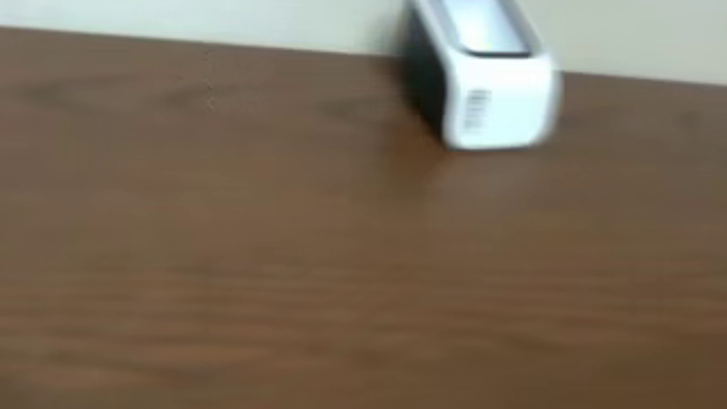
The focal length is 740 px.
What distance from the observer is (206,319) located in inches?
13.48

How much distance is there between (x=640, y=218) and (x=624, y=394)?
0.174 metres

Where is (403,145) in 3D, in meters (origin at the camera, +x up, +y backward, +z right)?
(0.040, -0.508, 0.028)

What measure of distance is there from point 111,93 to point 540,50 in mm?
293

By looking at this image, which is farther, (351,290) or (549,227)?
(549,227)

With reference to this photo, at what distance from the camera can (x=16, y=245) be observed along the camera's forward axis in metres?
0.360

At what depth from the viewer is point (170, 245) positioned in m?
0.380

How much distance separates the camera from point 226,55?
0.572 metres

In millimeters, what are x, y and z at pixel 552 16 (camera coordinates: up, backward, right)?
(170, -661, 172)

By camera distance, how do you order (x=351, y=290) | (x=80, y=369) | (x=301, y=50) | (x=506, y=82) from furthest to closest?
(x=301, y=50)
(x=506, y=82)
(x=351, y=290)
(x=80, y=369)

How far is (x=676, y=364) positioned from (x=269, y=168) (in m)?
0.258

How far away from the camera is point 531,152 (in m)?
0.536

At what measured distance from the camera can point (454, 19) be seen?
52.4 centimetres

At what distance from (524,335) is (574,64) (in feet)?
1.322

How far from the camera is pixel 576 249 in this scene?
442 millimetres

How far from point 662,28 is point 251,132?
1.439 ft

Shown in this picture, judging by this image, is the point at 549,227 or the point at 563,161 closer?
the point at 549,227

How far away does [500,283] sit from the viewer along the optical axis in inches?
15.85

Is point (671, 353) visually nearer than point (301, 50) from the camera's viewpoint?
Yes

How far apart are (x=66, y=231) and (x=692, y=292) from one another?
0.351m

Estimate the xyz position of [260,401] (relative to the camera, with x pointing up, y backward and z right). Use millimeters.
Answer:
(-83, -309, -42)

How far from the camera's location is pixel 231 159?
1.491 feet

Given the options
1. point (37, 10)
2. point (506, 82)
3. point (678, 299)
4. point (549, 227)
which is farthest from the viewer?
point (37, 10)
